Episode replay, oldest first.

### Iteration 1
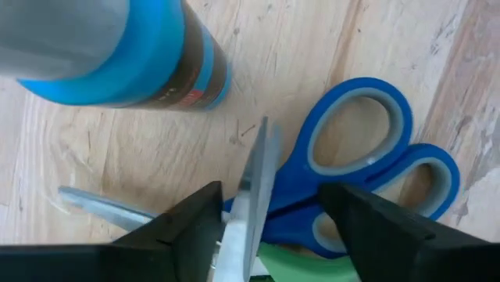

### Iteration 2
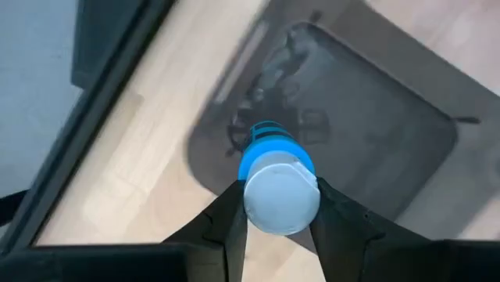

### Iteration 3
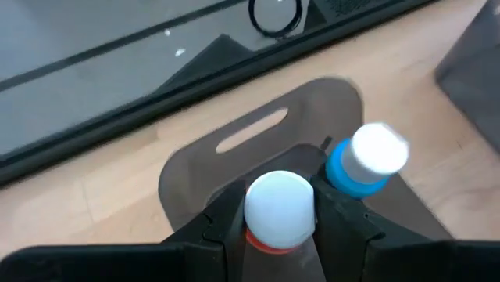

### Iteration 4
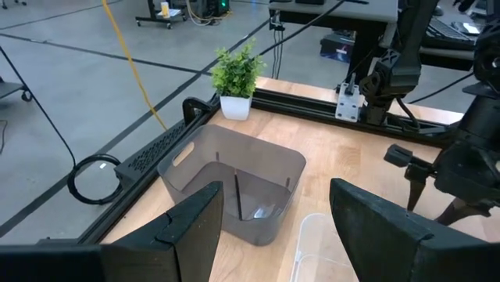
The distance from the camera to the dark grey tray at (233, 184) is 0.453 metres.
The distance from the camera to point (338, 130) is 0.579 metres.
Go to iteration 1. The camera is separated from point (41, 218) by 0.137 metres.
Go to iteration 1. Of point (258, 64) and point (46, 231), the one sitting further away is point (46, 231).
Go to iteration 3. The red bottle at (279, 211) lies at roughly 0.087 metres from the camera.
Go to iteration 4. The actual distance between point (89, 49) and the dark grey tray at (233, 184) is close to 3.807 metres.
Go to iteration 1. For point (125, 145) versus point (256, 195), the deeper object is point (125, 145).
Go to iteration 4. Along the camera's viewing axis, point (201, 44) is 3.452 metres out.
